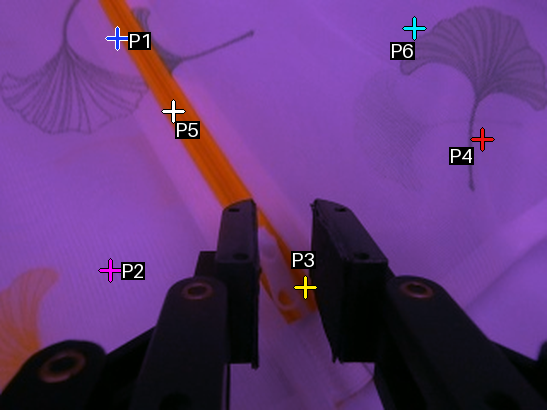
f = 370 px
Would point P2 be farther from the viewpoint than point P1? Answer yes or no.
No
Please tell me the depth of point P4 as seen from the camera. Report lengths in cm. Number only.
15.0
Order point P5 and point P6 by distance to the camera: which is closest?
point P5
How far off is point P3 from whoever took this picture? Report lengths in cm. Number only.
11.4
